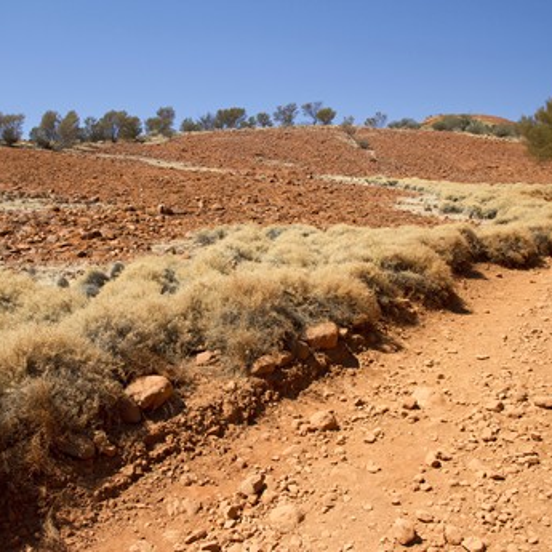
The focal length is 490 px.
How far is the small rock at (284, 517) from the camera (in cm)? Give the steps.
Opposite edges: (268, 518), (304, 518)
Physical size ≈ 24.3 cm
Size in pixels = 304 - 268 = 36 px
Distance = focal length × physical size / size in pixels = 490 × 24.3 / 36 = 330.8 cm
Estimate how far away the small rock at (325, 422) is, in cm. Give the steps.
Opposite edges: (309, 421), (337, 421)
Physical size ≈ 24.9 cm
Size in pixels = 337 - 309 = 28 px
Distance = focal length × physical size / size in pixels = 490 × 24.9 / 28 = 435.8 cm
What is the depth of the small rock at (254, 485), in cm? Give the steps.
Opposite edges: (238, 488), (265, 488)
Physical size ≈ 19.6 cm
Size in pixels = 265 - 238 = 27 px
Distance = focal length × physical size / size in pixels = 490 × 19.6 / 27 = 355.7 cm
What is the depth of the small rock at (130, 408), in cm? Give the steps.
Opposite edges: (129, 398), (129, 424)
Physical size ≈ 21.0 cm
Size in pixels = 424 - 398 = 26 px
Distance = focal length × physical size / size in pixels = 490 × 21.0 / 26 = 395.8 cm
